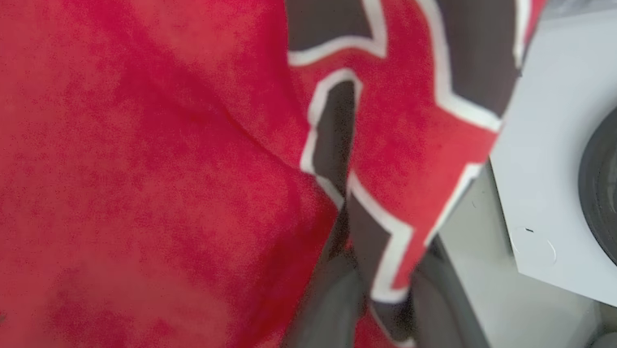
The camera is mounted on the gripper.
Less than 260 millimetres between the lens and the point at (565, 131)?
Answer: Nope.
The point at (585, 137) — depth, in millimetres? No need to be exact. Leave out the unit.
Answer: 546
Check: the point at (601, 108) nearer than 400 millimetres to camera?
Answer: Nope.
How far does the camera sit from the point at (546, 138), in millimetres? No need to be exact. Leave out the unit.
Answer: 598
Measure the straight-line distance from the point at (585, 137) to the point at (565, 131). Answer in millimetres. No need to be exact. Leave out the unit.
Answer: 33
